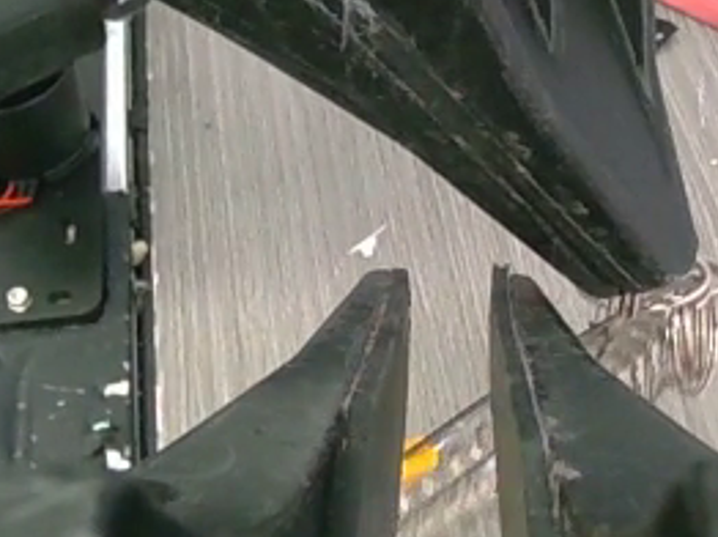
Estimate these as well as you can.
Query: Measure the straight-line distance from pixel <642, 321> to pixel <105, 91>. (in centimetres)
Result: About 44.6 centimetres
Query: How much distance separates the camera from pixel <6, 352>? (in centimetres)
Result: About 48.0 centimetres
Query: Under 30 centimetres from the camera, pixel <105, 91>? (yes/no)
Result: No
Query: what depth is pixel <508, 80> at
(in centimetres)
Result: About 11.4 centimetres
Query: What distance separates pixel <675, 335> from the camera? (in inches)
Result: About 6.1 inches
